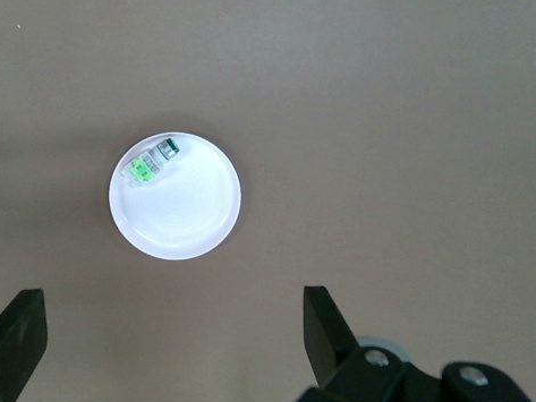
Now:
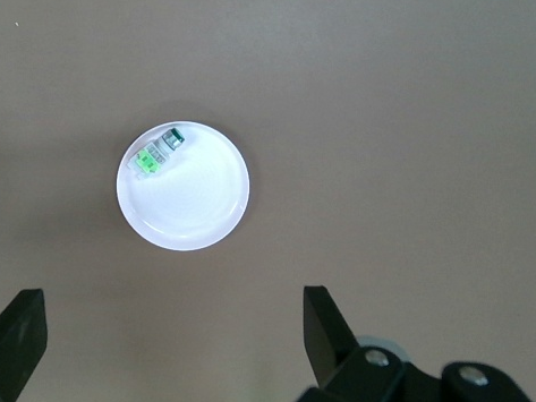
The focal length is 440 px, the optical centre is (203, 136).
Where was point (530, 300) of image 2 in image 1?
[507, 322]
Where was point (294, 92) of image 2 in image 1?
[289, 108]
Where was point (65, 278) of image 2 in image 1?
[52, 281]
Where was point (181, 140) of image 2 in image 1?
[176, 151]
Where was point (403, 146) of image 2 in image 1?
[393, 167]
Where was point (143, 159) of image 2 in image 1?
[137, 167]
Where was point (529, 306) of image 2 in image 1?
[506, 328]
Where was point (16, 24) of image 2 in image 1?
[18, 26]
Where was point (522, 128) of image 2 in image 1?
[508, 155]
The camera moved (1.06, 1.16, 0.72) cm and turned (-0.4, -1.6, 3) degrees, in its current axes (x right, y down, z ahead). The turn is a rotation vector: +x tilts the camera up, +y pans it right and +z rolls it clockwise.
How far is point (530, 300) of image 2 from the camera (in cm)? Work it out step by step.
Match in image 1: (507, 322)
Lens distortion: small
With the camera's turn undone = (507, 322) rotated by (0.4, 1.6, -3) degrees = (534, 305)
Parallax in y = 305 - 300 = 5 px, too small to triangulate
Depth by eye ≈ 64.7 cm
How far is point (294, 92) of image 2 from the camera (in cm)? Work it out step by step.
Match in image 1: (289, 108)
Lens distortion: small
With the camera's turn undone = (289, 108) rotated by (0.4, 1.6, -3) degrees = (300, 100)
Parallax in y = 100 - 92 = 8 px, too small to triangulate
Depth by eye ≈ 60.6 cm
